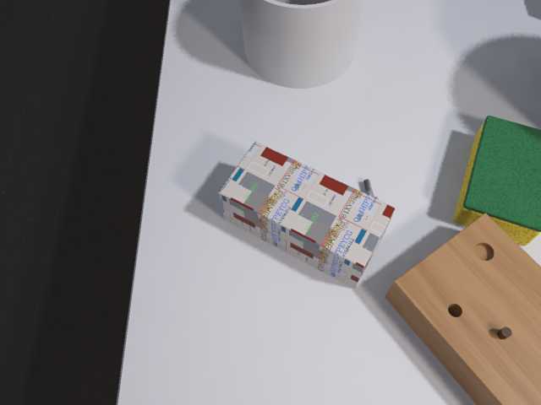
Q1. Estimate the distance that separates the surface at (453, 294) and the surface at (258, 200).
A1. 17.0 centimeters.

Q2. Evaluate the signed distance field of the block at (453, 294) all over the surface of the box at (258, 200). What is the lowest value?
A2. 2.5 centimeters.

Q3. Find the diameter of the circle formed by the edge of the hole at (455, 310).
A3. 1.1 centimeters.

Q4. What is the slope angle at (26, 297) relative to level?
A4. 90 degrees.

